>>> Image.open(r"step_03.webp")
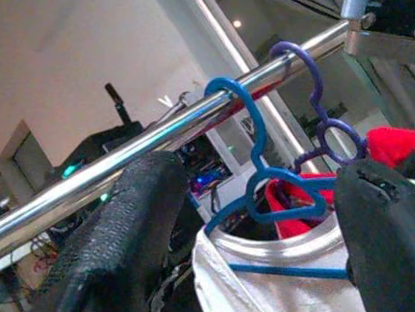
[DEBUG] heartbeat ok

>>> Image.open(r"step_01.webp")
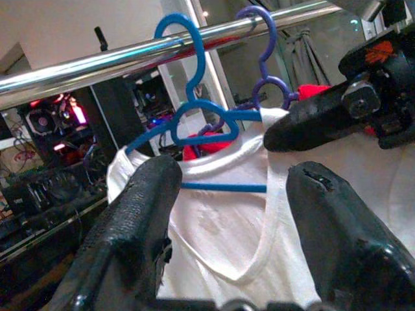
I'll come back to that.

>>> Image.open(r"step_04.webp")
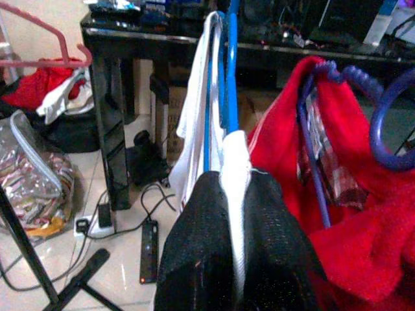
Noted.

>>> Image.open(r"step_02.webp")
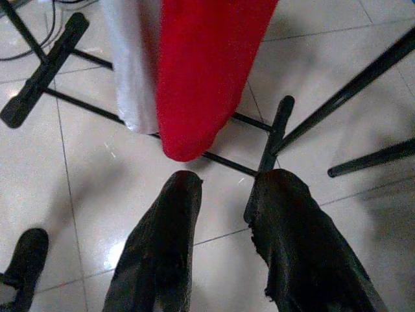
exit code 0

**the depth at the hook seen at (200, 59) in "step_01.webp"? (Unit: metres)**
0.237 m.

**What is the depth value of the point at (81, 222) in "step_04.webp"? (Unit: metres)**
0.979 m.

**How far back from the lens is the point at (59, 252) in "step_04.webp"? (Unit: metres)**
0.943 m.

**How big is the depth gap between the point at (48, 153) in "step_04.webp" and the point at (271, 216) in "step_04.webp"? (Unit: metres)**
0.942 m.

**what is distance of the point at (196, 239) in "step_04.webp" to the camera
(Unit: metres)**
0.062 m.

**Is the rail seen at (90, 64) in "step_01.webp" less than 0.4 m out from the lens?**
Yes.

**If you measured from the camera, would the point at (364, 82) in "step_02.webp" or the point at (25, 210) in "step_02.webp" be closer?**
The point at (364, 82) in "step_02.webp".

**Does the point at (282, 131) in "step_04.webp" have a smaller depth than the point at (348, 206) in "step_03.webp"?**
No.

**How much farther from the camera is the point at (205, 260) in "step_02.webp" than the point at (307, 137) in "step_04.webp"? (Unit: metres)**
0.468 m.

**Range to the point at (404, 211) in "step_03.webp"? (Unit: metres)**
0.068 m.

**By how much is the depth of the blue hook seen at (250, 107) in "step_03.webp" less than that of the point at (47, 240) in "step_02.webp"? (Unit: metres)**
0.393 m.

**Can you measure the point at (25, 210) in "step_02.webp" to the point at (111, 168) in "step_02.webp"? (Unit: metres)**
0.237 m.

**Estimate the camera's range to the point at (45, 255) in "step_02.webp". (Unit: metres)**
0.644 m.

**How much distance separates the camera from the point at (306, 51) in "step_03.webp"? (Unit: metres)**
0.280 m.

